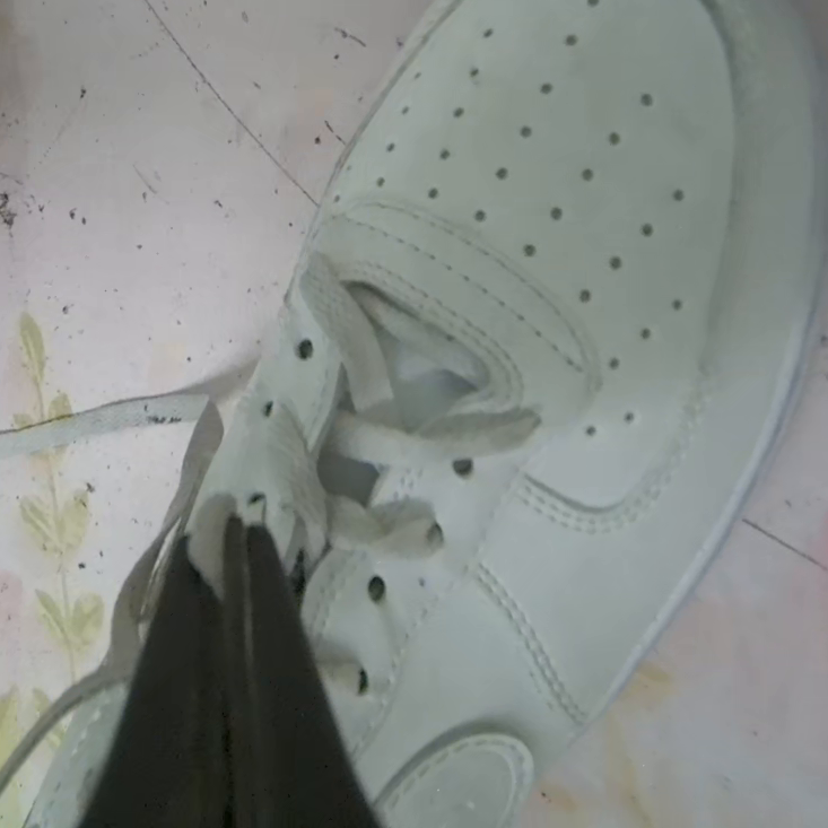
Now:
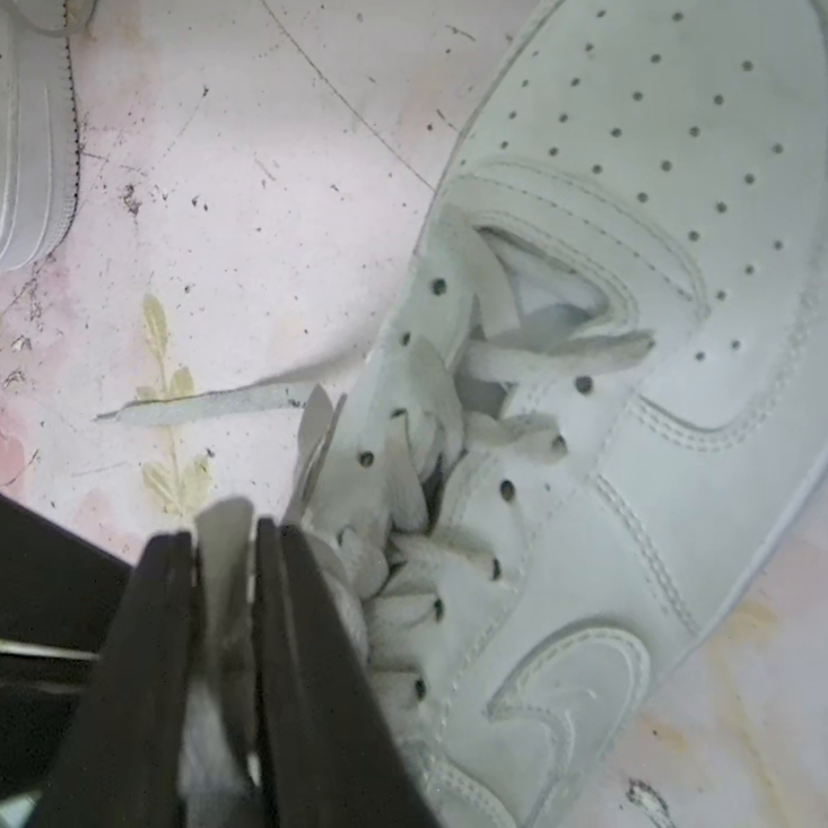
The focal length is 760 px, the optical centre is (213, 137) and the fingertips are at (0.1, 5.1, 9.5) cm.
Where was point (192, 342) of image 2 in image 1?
[71, 368]
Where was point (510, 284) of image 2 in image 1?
[383, 348]
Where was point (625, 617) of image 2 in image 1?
[506, 718]
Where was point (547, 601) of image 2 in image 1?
[420, 710]
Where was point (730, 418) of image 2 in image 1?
[621, 497]
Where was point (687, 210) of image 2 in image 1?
[578, 265]
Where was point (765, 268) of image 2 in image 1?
[661, 331]
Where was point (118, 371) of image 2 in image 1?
out of view
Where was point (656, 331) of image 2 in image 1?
[542, 407]
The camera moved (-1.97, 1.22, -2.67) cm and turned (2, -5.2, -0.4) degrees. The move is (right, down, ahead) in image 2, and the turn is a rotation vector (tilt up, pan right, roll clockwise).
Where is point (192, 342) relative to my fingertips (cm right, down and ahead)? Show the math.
Match in image 1: (71, 368)
Lens distortion: small
Without the rotation = (71, 368) rotated by (-2, 5.2, 0.4) degrees = (139, 393)
Shift in x = 139 - 192 = -53 px
Pixels from centre = 139 - 213 = -74 px
Depth = (focal length × move right - pixels from centre × move ahead) / shift = (760 × (-1.97) - (-74) × (-2.67)) / (-53) = (-1497.2 - 197.58) / (-53) = -1694.78 / (-53) = 32.0 cm
Right of the camera ≈ -0.9 cm
Down from the camera ≈ 8.1 cm
From the fingertips = (right, down, depth) - fingertips = (-0.9, 8.1, 32.0) - (0.1, 5.1, 9.5) = (-1.0, 3.0, 22.5) cm
Between the fingers? no
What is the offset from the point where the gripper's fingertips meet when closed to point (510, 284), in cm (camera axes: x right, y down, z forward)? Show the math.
Match in image 1: (383, 348)
Lens distortion: small
Without the rotation = (383, 348) rotated by (-2, 5.2, 0.4) degrees = (458, 384)
Shift in y = 384 - 284 = 100 px
Pixels from centre = 384 - 137 = 247 px
Depth = (focal length × move down - pixels from centre × move ahead) / shift = (760 × 1.22 - 247 × (-2.67)) / 100 = (927.2 - (-659.49)) / 100 = 1586.69 / 100 = 15.9 cm
Right of the camera ≈ 6.2 cm
Down from the camera ≈ 2.9 cm
From the fingertips = (right, down, depth) - fingertips = (6.2, 2.9, 15.9) - (0.1, 5.1, 9.5) = (6.1, -2.2, 6.4) cm
Between the fingers? no
